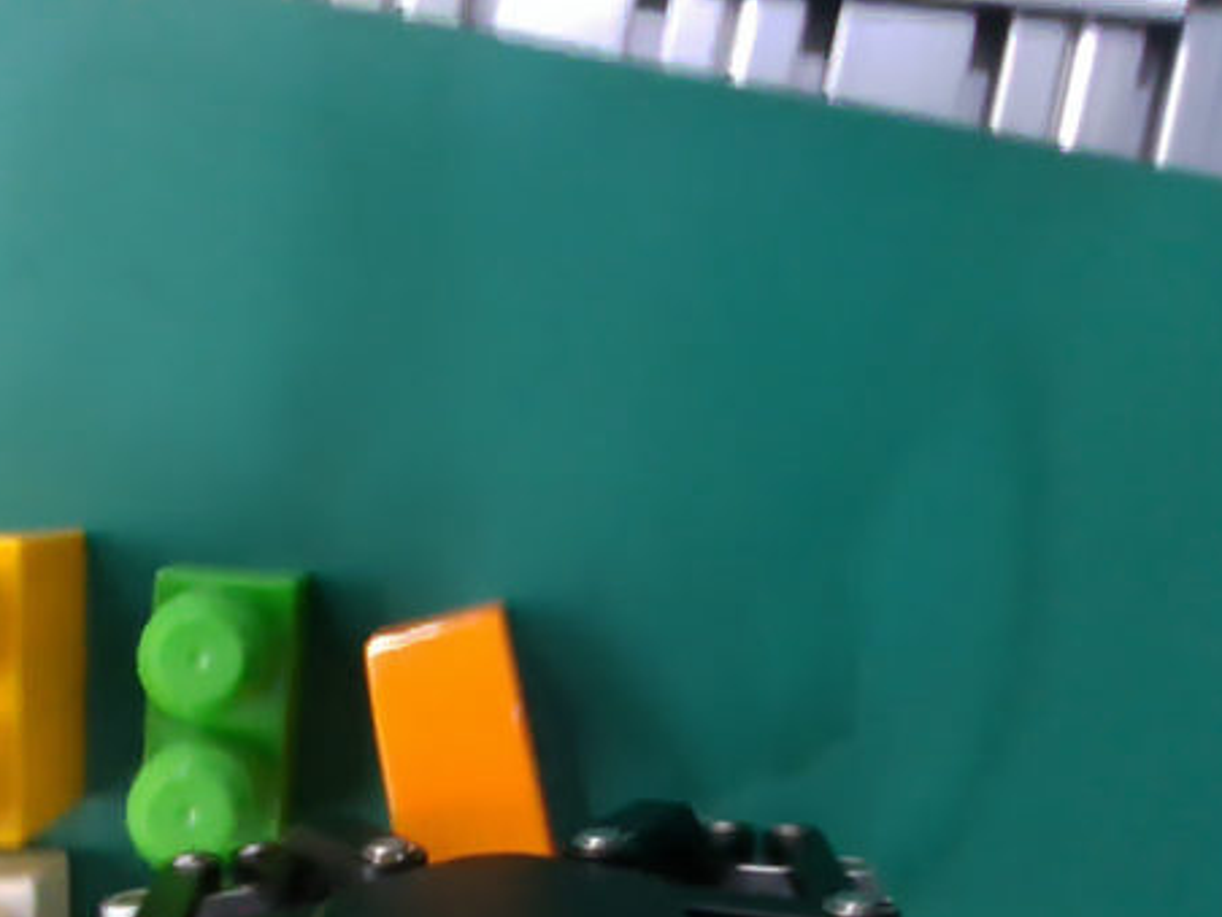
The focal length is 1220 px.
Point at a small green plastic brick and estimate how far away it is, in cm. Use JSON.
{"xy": [217, 650], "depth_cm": 25.3}
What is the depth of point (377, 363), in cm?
28.8
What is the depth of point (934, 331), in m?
0.287
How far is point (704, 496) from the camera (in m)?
0.289
